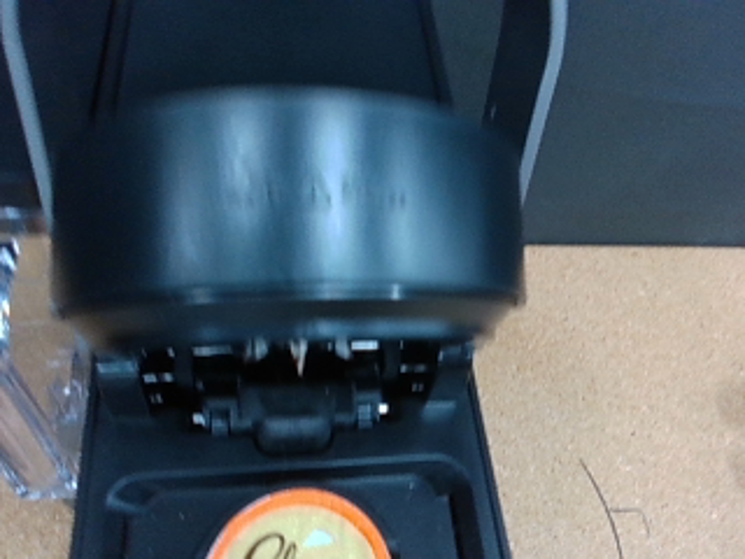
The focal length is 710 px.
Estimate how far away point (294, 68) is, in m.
0.25
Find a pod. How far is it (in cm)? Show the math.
Pixel: (296, 534)
Opposite edges: (226, 522), (373, 522)
Size in pixels = 373 − 226 = 147 px
Real size ≈ 3.9 cm
Depth = focal length × real size / size in pixels = 710 × 3.9 / 147 = 18.8 cm
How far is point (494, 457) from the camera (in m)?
0.51
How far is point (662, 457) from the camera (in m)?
0.53
